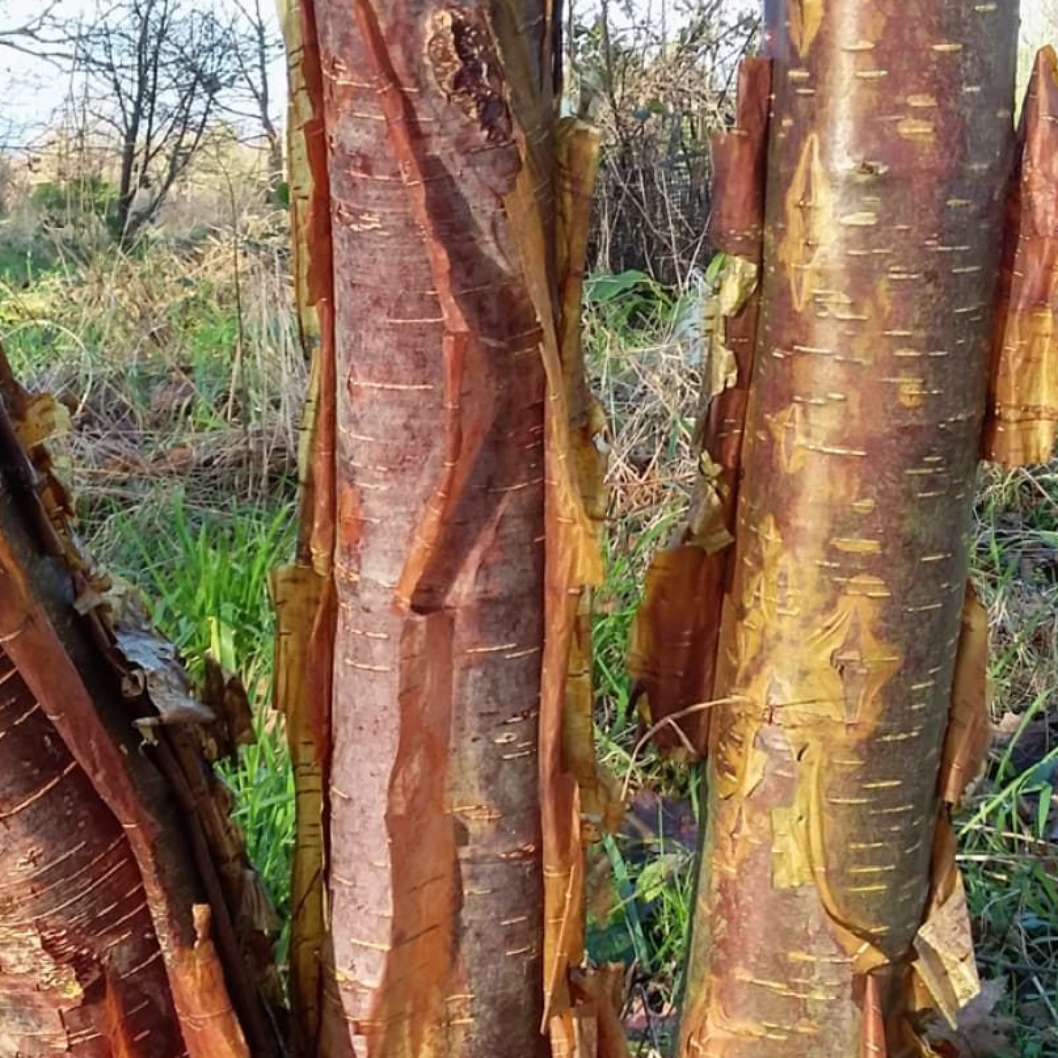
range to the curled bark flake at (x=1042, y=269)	0.593 m
